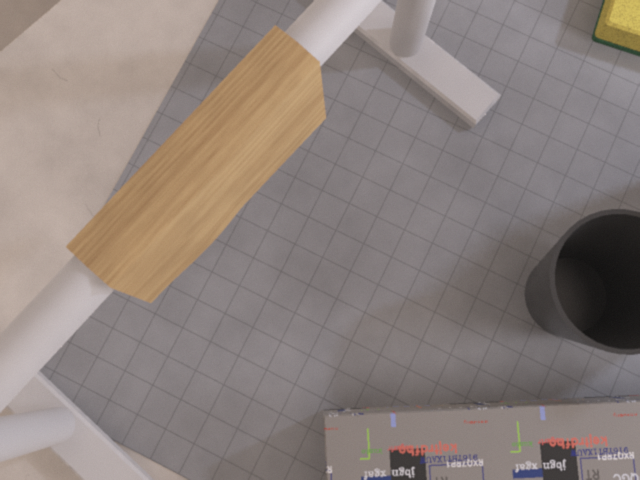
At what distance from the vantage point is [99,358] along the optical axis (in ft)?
1.615

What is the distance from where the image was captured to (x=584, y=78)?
527 millimetres

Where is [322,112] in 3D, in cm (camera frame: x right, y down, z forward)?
(0.1, -7.1, 38.8)

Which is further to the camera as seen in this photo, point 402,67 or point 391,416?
point 402,67

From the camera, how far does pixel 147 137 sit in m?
0.520

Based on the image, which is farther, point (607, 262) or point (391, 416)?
point (607, 262)

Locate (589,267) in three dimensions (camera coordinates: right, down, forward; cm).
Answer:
(19.3, 2.0, 49.8)

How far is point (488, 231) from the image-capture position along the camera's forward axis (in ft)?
1.663

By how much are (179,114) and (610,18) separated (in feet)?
1.061

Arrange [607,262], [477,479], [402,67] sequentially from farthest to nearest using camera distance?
[402,67]
[607,262]
[477,479]

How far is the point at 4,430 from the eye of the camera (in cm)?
37.2

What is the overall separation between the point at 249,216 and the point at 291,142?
14.0 cm

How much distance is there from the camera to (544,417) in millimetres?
431

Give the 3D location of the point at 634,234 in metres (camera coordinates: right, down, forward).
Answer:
(0.195, -0.003, 0.432)

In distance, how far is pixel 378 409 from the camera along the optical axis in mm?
461

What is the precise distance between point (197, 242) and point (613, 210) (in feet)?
0.798

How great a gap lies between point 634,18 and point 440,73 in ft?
0.471

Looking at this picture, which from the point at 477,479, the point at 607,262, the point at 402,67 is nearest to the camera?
the point at 477,479

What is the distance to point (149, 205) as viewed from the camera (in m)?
0.318

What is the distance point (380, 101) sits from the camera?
0.524m

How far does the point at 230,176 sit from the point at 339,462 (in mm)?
197

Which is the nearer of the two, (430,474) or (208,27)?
(430,474)

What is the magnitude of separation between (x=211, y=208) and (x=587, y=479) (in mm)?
282
